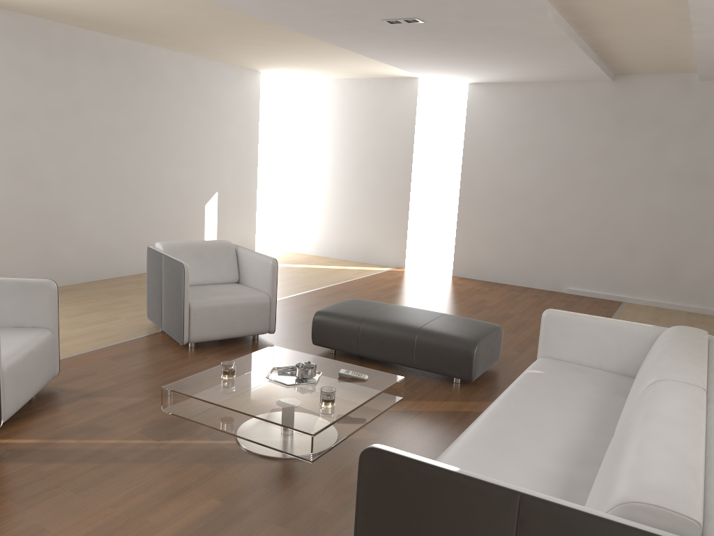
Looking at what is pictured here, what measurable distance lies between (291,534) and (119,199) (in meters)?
5.35

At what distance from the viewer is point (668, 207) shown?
6.95m

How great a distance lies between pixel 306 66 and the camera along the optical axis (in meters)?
7.88

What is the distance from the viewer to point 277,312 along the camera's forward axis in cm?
584

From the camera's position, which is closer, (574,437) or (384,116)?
(574,437)

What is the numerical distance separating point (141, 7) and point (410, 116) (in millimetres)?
4099

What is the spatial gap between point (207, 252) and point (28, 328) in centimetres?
175

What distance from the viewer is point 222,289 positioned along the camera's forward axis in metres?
4.94

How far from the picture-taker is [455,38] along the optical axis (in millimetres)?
5217

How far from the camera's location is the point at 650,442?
1772 millimetres

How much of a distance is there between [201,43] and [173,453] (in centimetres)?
500

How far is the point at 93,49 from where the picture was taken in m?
6.32

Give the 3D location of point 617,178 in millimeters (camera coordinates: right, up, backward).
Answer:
(3021, 1039, -7173)

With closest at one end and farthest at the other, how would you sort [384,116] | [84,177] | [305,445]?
[305,445]
[84,177]
[384,116]

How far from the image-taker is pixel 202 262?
5093 millimetres

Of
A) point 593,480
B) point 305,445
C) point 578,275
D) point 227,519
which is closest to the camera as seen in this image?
point 593,480

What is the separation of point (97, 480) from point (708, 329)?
19.0 ft

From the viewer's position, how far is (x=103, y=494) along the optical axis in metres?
2.61

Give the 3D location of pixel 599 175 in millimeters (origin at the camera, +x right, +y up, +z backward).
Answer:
(2847, 1086, -7266)

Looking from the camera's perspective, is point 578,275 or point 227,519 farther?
point 578,275

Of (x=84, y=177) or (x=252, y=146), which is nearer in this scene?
(x=84, y=177)

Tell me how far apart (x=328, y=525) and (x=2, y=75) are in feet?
16.9

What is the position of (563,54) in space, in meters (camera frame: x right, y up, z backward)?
(1.88, 1.94, -5.61)
